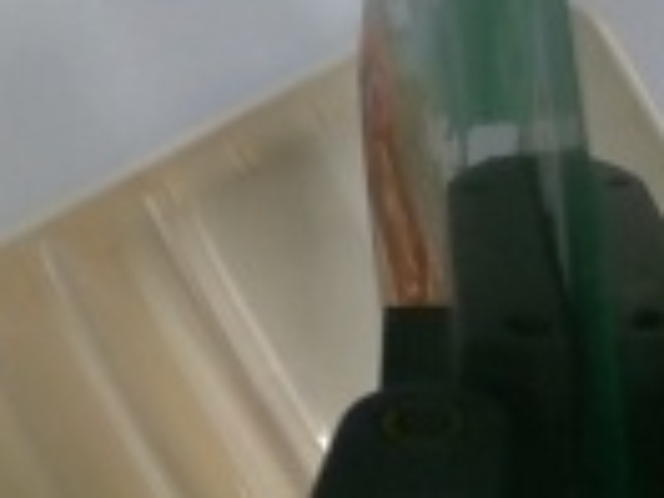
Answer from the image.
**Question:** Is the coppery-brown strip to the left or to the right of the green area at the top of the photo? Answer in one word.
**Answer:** Left

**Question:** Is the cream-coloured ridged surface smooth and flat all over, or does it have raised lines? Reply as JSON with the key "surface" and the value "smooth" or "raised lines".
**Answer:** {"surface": "raised lines"}

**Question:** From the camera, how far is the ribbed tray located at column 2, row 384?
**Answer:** 13.1 inches.

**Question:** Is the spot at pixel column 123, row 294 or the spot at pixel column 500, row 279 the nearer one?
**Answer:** The spot at pixel column 500, row 279.

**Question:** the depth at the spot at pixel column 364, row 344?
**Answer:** 13.2 inches.

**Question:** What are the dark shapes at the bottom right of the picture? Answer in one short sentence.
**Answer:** They appear to be parts of the black gripper.

